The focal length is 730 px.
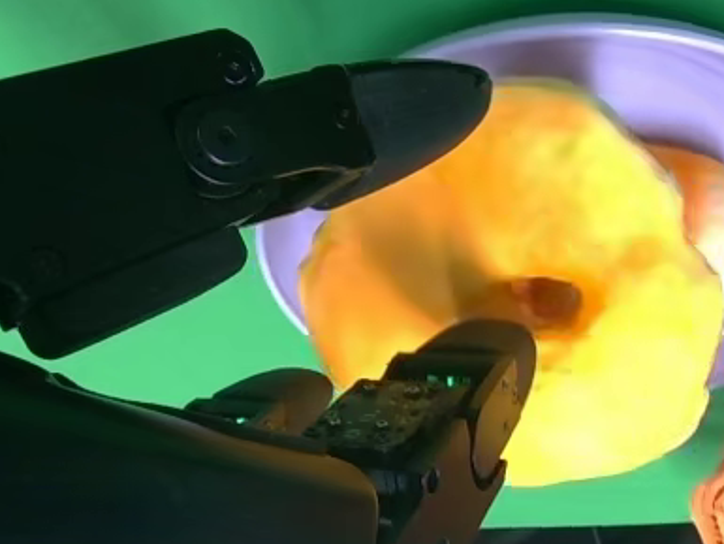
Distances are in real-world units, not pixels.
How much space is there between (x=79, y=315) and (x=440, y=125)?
0.055 meters

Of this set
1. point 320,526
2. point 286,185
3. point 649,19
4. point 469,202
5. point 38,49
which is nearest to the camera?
point 320,526

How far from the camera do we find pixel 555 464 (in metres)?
0.175

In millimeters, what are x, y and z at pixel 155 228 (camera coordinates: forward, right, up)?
(80, -22, 5)

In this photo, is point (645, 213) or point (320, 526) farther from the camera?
point (645, 213)

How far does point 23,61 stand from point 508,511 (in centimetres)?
37.4

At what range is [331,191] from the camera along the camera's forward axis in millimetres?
99

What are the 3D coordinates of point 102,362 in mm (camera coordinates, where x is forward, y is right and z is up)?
(364, -127, -45)

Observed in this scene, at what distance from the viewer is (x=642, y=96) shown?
0.203 m

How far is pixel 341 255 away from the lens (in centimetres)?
16.2

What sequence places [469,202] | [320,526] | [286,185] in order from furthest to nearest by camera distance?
[469,202]
[286,185]
[320,526]

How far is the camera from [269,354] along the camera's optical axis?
341 mm

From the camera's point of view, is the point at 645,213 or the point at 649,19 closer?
the point at 645,213

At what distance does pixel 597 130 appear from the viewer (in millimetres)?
149

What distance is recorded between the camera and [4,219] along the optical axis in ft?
0.235

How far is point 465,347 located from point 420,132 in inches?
1.72

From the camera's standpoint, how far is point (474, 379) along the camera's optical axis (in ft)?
0.388

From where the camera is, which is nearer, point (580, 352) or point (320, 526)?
point (320, 526)

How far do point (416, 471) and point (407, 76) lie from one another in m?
0.053

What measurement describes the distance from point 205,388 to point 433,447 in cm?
28.9

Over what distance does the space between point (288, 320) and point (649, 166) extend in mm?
193

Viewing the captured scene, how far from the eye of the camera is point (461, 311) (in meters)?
0.153

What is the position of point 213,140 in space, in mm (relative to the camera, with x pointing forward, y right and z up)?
(83, -16, 15)
